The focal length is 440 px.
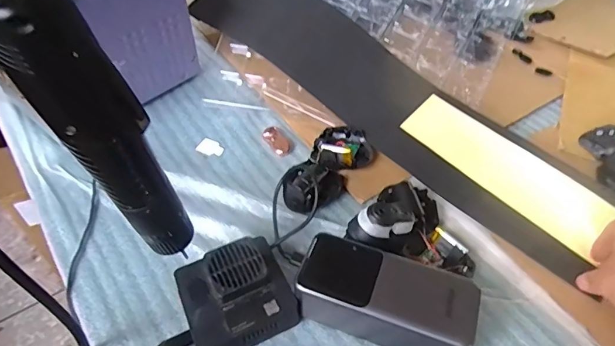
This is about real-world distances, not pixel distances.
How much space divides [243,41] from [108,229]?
0.277 meters

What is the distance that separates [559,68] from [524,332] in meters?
0.406

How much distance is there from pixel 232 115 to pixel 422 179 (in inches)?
8.82

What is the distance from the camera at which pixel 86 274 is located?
0.384 m

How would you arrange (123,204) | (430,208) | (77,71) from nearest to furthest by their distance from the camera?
(77,71)
(123,204)
(430,208)

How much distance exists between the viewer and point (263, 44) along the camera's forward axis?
0.541m

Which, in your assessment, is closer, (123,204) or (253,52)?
(123,204)

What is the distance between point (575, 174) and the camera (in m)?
0.459

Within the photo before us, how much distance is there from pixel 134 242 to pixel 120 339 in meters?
0.090

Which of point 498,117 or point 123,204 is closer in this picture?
point 123,204

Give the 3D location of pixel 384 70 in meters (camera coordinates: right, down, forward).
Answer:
(0.088, -0.117, 0.499)

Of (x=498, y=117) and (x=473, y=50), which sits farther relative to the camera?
(x=473, y=50)

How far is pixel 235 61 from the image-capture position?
55.2 centimetres

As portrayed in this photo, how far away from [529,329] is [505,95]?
0.294 metres

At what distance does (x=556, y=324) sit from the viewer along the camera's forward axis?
34.4cm

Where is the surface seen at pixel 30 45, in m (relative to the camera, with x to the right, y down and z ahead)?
(-0.109, -0.051, 0.179)

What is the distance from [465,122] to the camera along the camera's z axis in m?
0.464

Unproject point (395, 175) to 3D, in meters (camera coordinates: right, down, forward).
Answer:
(0.090, 0.002, 0.448)

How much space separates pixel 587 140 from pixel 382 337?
13.42 inches

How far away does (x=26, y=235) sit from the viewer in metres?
1.425

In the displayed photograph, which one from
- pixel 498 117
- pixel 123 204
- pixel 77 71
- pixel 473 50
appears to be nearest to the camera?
pixel 77 71

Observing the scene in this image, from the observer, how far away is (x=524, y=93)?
53.7 centimetres

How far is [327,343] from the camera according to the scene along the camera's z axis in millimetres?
337
